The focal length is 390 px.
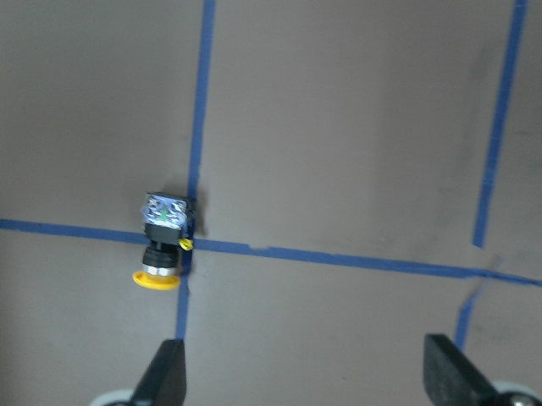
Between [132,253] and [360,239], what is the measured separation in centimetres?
20.0

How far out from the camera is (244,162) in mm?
331

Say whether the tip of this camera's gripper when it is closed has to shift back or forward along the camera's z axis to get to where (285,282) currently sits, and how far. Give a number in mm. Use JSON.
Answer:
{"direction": "forward", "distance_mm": 181}

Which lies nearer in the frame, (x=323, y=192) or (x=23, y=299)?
(x=323, y=192)

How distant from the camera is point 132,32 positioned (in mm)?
324

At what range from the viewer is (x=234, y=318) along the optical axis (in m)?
0.351

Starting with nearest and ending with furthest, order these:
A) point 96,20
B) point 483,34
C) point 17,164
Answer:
point 483,34 < point 96,20 < point 17,164

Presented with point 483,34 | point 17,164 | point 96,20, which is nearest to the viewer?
point 483,34

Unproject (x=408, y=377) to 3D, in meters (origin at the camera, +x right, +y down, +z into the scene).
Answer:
(0.120, 0.152, 0.344)

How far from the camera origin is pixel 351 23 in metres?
0.309

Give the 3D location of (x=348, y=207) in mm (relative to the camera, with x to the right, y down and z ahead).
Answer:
(64, 3, 329)

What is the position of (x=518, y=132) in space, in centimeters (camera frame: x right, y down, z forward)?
(19.5, -5.7, 30.9)

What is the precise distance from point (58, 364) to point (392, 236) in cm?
33.1

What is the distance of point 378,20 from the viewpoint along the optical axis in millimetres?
307

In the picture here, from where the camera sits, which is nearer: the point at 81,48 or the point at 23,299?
the point at 81,48

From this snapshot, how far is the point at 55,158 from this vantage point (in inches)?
13.56

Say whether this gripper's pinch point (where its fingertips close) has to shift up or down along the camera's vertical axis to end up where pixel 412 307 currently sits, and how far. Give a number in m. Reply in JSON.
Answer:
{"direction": "down", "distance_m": 0.030}

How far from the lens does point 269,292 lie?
344mm

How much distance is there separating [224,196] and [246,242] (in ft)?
0.144

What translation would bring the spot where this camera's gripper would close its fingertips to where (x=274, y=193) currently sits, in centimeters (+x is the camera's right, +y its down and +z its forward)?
(-1.0, -6.7, 17.2)

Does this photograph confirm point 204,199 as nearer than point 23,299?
Yes

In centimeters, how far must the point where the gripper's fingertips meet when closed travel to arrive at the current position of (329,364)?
21.0

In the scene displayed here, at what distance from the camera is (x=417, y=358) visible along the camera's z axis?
34.1cm

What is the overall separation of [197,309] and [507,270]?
0.873 feet

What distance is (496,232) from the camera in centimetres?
32.1

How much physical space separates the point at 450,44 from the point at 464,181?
10.8cm

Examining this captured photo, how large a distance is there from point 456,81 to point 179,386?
0.963ft
